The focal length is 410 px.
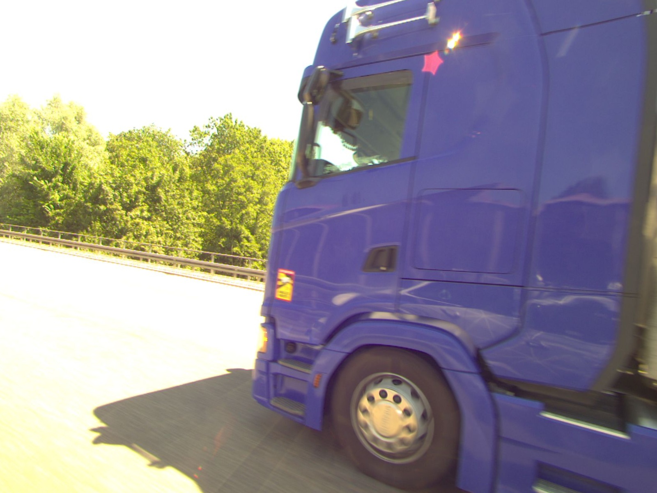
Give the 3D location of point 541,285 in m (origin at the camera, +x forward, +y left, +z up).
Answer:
(2.42, -1.26, -0.22)

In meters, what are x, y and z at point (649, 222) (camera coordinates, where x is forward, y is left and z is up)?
(2.22, -1.72, 0.12)

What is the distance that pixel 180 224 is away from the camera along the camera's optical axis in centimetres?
3192

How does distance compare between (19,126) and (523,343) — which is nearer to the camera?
(523,343)

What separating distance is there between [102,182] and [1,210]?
15822 millimetres

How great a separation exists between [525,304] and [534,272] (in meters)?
0.19

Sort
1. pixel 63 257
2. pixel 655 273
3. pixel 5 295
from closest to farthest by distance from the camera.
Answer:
1. pixel 655 273
2. pixel 5 295
3. pixel 63 257

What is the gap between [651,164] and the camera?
2.23 metres

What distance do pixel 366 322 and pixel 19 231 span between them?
1569 inches

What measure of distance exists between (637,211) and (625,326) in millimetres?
600

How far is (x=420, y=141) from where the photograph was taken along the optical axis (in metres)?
2.85

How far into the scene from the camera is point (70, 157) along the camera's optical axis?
34.1m

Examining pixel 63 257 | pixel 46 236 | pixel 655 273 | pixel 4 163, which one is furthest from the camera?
pixel 4 163

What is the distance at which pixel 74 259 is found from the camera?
21542 mm

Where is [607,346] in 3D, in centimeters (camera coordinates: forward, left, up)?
(223, -152, -52)

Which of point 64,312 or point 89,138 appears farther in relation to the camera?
point 89,138

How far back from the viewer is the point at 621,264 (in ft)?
7.41

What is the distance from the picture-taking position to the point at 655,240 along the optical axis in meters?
2.20

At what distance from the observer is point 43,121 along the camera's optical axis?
43.0m

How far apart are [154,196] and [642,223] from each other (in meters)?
33.2

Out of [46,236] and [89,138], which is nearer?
[46,236]

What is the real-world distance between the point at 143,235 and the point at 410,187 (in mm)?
29073

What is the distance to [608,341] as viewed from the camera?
87.9 inches
